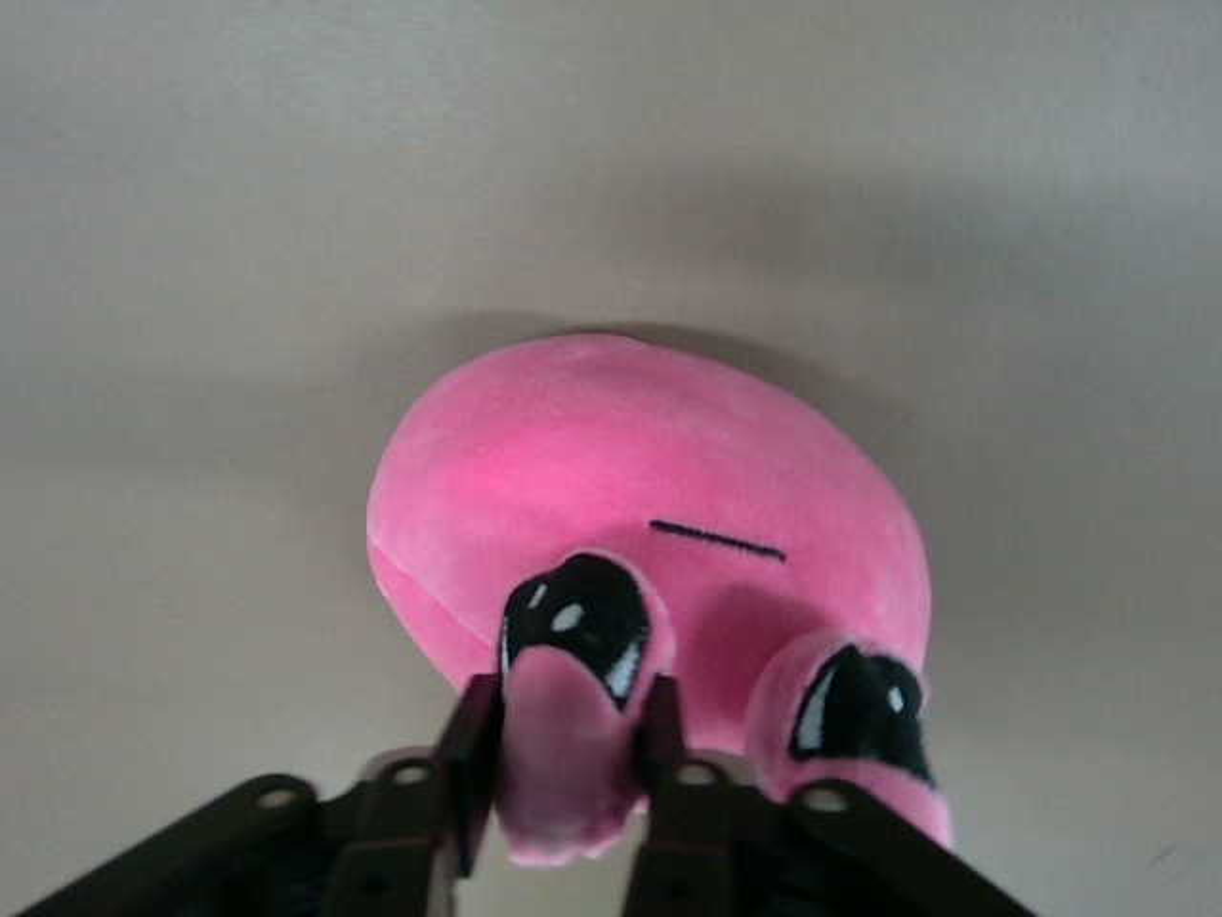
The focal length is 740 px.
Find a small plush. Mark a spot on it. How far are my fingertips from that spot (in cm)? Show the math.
Where the fingertips would meet: pixel (570, 746), depth ≈ 16.4 cm
Small plush: pixel (608, 511), depth ≈ 18.5 cm
Ahead = object depth - fingertip depth = 18.5 - 16.4 = 2.1 cm
Right of the fingertips ≈ 0.8 cm
Down from the fingertips ≈ -5.1 cm
Distance = sqrt(ahead^2 + right^2 + down^2) = sqrt(2.1^2 + 0.8^2 + (-5.1)^2) = 5.6 cm
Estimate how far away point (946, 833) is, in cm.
13.7
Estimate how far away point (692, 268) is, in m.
0.280
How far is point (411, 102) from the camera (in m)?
0.256
